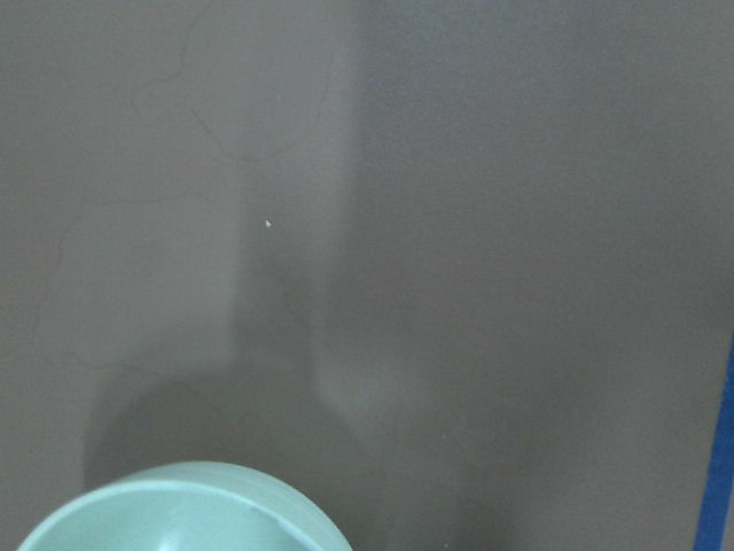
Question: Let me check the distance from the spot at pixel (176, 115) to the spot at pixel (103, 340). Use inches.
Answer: 3.9 in

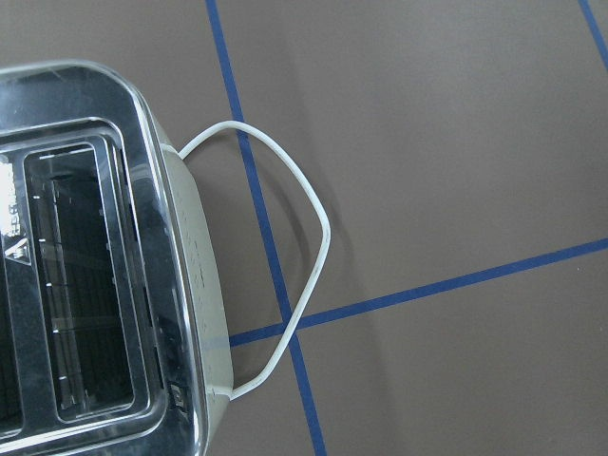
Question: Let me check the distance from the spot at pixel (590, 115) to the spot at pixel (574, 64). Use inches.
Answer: 2.4 in

